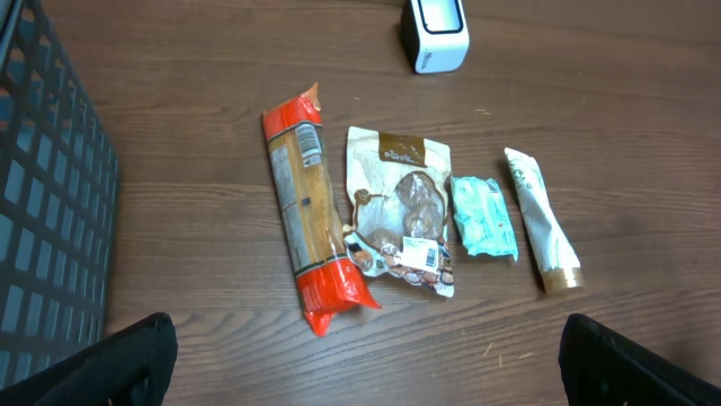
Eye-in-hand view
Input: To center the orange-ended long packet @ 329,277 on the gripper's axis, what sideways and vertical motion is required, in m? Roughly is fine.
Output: 0.03 to the left / 0.17 down
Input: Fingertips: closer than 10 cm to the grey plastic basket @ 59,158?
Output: no
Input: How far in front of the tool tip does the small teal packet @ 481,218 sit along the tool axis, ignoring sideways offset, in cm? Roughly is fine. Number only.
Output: 36
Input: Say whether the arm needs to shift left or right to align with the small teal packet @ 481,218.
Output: right
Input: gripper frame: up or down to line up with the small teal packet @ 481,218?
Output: down
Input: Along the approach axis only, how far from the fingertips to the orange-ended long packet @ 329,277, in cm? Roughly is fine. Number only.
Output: 24
